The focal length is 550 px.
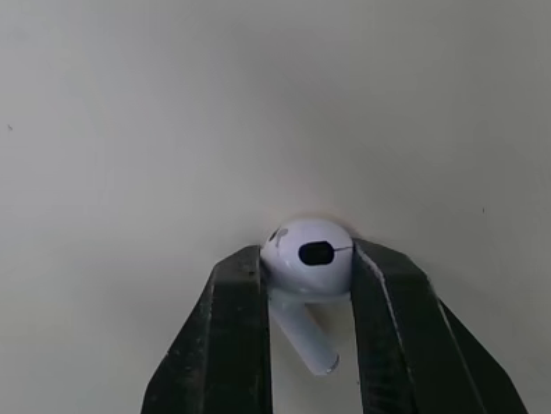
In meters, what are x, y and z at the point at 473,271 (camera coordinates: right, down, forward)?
(0.037, 0.012, 0.102)

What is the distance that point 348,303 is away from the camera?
3.91 inches

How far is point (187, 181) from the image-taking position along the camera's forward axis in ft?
0.343

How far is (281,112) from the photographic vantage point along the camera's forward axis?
9.8cm

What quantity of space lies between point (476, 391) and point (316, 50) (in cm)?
5.9

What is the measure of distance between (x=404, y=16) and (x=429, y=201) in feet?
0.108

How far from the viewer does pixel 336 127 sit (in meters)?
0.097

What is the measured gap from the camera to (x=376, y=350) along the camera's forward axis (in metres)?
0.078

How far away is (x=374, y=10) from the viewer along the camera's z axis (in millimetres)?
89

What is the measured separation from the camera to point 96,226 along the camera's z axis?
0.358ft

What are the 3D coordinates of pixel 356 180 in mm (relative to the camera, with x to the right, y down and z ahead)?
(15, -5, 100)

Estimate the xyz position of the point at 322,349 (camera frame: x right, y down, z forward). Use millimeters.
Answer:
(9, 27, 103)

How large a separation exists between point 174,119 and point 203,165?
0.40 inches

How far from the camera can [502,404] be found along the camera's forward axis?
6.4cm

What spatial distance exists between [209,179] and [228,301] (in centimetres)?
3.5

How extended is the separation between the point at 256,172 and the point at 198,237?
1.8cm

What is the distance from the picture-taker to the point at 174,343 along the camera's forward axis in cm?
7.3
